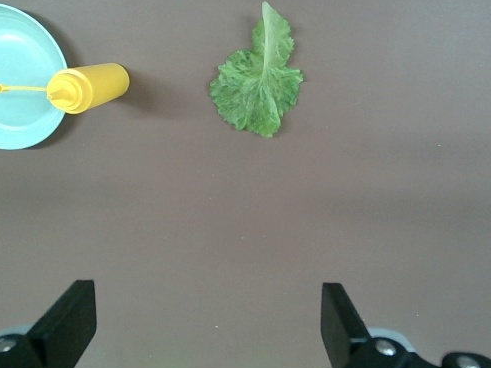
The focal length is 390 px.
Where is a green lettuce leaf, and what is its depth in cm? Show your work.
Position in the image: (256, 89)
Opposite edges: (231, 123), (291, 37)
Size in pixels = √((291 - 231)² + (123 - 37)²) = 105 px
Physical size ≈ 14.1 cm
Distance from the camera = focal length · physical size / size in pixels = 390 · 14.1 / 105 = 52.4 cm
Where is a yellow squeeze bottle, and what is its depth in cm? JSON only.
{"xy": [80, 89], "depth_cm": 40.2}
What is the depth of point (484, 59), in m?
0.512
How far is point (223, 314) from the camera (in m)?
0.637
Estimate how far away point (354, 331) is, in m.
0.115
